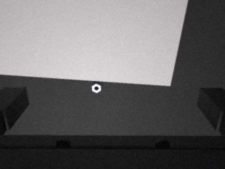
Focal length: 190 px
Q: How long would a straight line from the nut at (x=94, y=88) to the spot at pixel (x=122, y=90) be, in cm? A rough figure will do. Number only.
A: 6
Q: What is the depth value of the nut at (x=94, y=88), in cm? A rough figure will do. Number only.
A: 39
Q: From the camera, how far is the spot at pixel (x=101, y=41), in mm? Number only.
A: 347
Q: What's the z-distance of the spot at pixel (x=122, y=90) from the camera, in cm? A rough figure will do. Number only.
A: 39
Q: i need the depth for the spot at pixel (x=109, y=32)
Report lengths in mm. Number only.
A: 341
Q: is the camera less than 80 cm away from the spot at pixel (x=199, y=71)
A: yes
